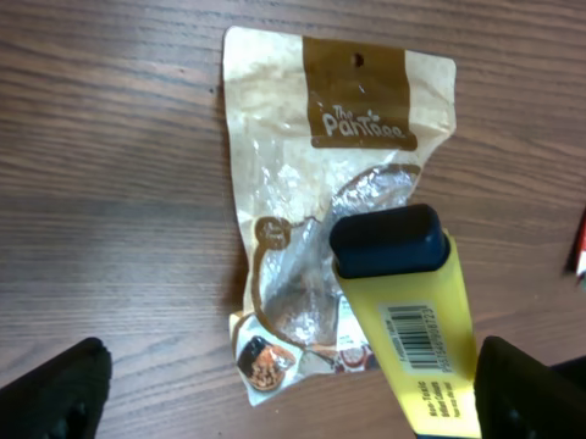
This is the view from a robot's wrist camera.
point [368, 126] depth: 223 millimetres
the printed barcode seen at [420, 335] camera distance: 89 millimetres
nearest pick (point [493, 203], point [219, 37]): point [219, 37]
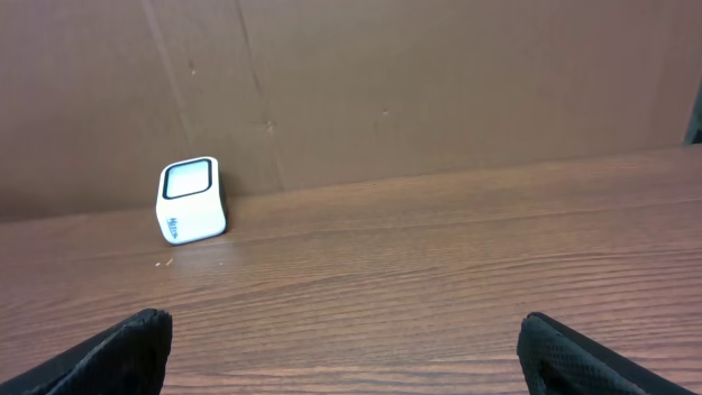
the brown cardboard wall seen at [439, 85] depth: 565 millimetres
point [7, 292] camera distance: 479 millimetres
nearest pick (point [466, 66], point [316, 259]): point [316, 259]
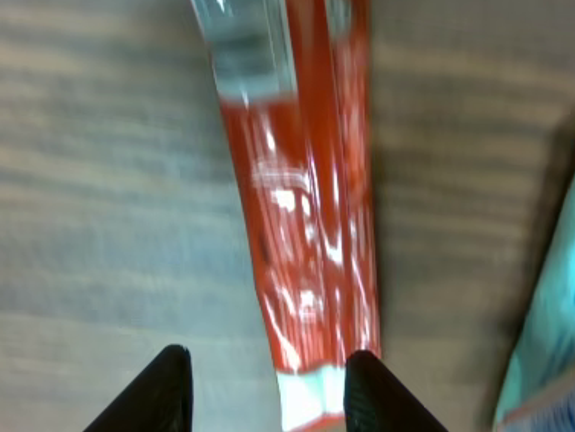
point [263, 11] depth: 84 millimetres
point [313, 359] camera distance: 137 millimetres
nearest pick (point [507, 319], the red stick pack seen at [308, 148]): the red stick pack seen at [308, 148]
